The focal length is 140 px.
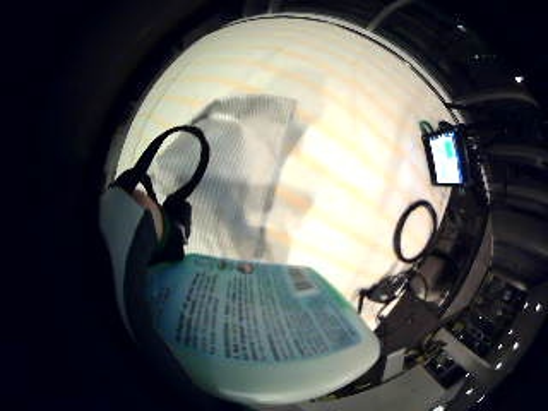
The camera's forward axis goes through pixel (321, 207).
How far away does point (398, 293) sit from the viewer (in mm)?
261

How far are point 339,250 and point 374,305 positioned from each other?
206 mm

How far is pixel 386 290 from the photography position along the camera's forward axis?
249 mm

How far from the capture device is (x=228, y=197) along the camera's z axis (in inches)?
6.52

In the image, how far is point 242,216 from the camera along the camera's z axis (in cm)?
17.5

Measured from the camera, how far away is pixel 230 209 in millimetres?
169

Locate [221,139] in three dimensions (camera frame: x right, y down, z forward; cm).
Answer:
(-14.1, -9.6, 15.0)

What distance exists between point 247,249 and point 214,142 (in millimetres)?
162

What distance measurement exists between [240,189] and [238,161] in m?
0.038

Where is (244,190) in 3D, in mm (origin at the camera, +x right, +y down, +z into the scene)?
(-105, -22, 171)

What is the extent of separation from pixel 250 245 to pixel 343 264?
153 mm

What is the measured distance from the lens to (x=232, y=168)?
162 millimetres

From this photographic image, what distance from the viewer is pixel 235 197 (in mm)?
169

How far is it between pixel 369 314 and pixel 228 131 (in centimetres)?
47.6

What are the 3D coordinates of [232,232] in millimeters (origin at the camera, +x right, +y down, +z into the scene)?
(-128, 35, 173)

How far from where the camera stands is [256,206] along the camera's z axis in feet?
0.587

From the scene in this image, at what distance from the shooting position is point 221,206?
16.4 centimetres

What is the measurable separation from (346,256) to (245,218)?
0.169 m
